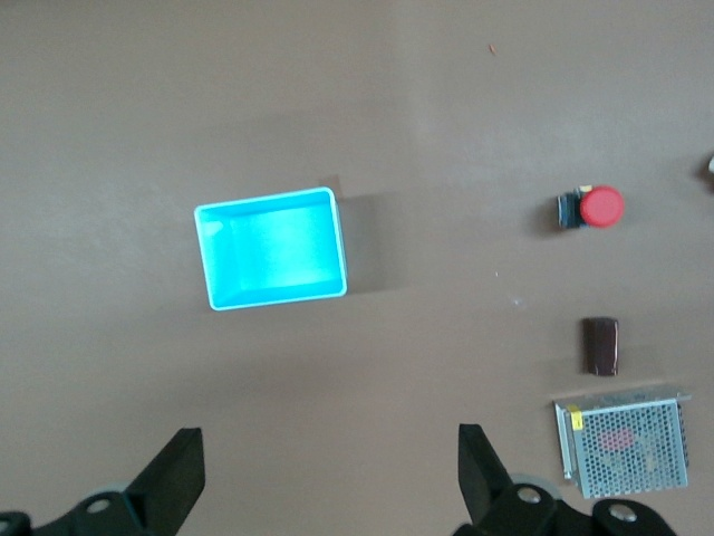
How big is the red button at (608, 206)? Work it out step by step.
Physical size ≈ 4.0 cm
Opposite edges: (580, 206), (624, 206)
Apparent size = 624 − 580 = 44 px
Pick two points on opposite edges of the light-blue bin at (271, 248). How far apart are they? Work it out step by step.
Physical size ≈ 15.3 cm
Opposite edges: (203, 261), (341, 240)
Apparent size = √((341 − 203)² + (261 − 240)²) = 140 px
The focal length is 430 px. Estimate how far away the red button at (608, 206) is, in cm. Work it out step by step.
Depth = focal length × physical size / apparent size = 430 × 4.0 / 44 = 39.1 cm
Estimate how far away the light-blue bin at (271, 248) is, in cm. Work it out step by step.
Depth = focal length × physical size / apparent size = 430 × 15.3 / 140 = 47.0 cm
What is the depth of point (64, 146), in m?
0.52
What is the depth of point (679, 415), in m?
0.46
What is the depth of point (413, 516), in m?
0.53
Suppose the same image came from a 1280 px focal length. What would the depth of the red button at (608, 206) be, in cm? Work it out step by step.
Depth = focal length × physical size / apparent size = 1280 × 4.0 / 44 = 116.4 cm
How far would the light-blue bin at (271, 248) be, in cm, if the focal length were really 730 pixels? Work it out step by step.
Depth = focal length × physical size / apparent size = 730 × 15.3 / 140 = 79.8 cm
